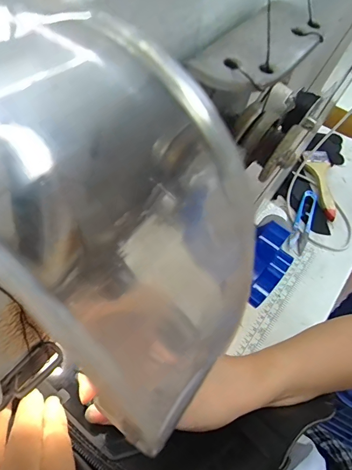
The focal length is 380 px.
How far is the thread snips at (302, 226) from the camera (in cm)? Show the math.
Edges: (312, 190), (293, 252)
Actual size ≈ 9.9 cm
Size in pixels = sqrt((312 - 293)^2 + (252 - 190)^2) = 65 px
Depth = focal length * actual size / size in pixels = 380 * 9.9 / 65 = 57.9 cm
